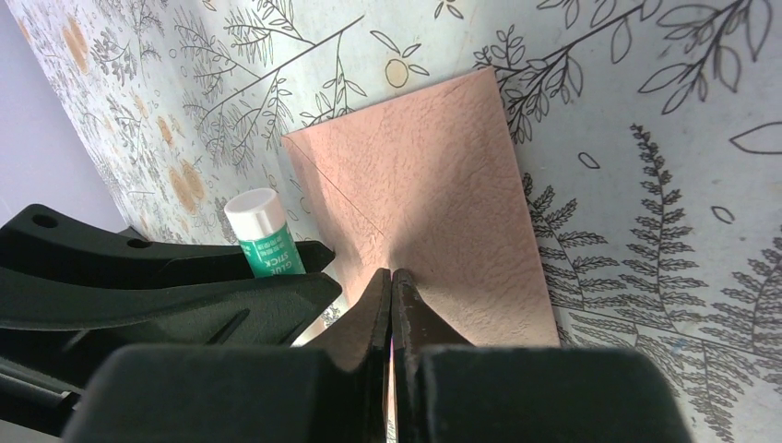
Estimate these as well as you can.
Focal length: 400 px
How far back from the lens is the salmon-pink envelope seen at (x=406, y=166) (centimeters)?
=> 12.4 cm
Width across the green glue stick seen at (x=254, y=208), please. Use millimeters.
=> 18 mm
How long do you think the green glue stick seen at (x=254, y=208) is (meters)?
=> 0.034 m
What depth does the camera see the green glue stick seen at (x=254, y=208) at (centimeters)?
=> 14.1 cm
